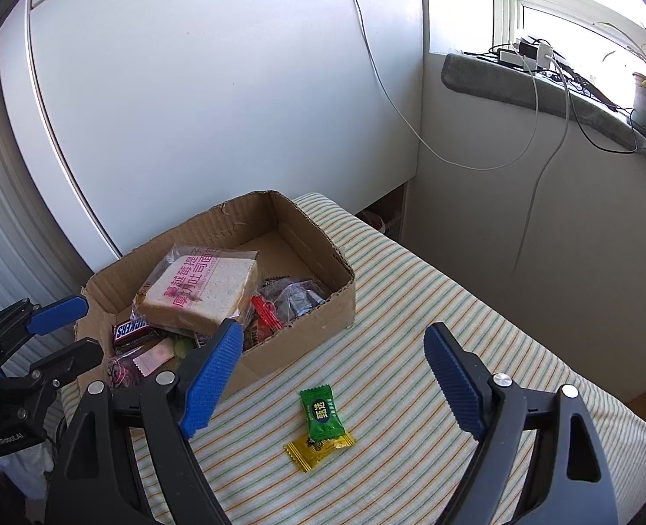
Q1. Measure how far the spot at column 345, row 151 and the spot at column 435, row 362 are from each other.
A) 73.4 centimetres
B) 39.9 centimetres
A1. B) 39.9 centimetres

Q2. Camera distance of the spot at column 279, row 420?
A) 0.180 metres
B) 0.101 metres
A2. A) 0.180 metres

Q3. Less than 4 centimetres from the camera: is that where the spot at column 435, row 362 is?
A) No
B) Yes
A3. A) No

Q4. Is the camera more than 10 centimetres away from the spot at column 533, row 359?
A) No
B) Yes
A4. B) Yes

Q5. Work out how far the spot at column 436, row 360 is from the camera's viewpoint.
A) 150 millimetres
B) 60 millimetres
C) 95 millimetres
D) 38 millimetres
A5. C) 95 millimetres

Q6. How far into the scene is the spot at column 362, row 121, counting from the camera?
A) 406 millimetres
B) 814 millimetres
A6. A) 406 millimetres

